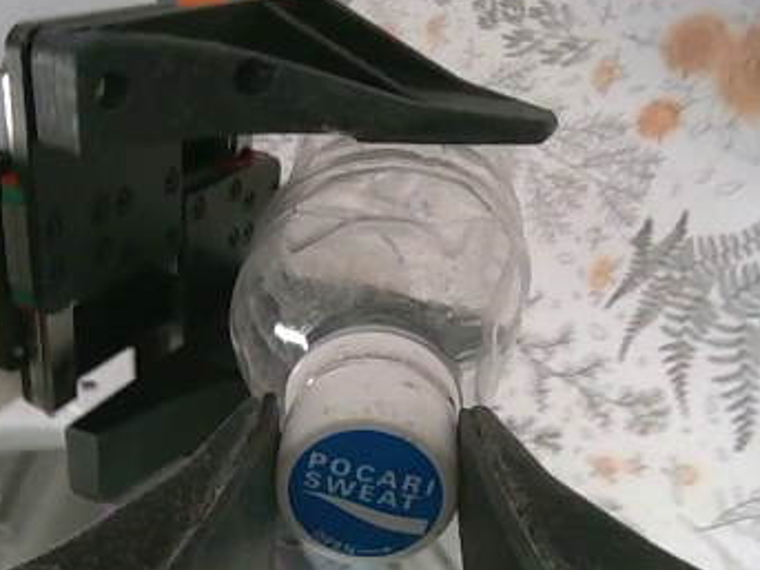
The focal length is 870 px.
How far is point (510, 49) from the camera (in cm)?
51.4
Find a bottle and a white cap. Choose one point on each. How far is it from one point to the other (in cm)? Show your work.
Bottle: at (382, 285), depth ≈ 17.5 cm
White cap: at (366, 464), depth ≈ 13.6 cm
Difference in the image plane ≈ 2.9 cm
Depth difference = 17.5 - 13.6 = 3.9 cm
Straight-line distance = sqrt(difference in the image plane^2 + depth difference^2) = sqrt(2.9^2 + 3.9^2) = 4.9 cm
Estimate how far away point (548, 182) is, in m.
0.478
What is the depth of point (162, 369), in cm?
23.9
